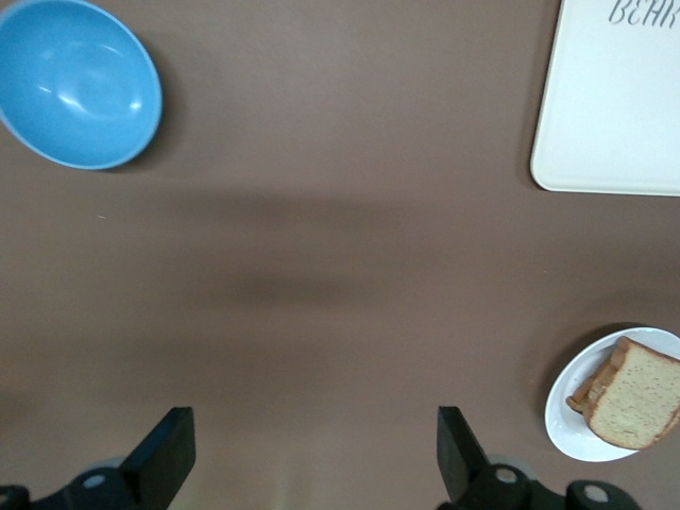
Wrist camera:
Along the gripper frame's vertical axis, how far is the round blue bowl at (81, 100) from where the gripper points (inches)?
You'd move 7.5 in up.

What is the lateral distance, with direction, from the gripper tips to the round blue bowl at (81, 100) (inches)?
Just about 9.3 in to the left.

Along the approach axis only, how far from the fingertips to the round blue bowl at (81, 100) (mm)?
Looks like 235 mm.

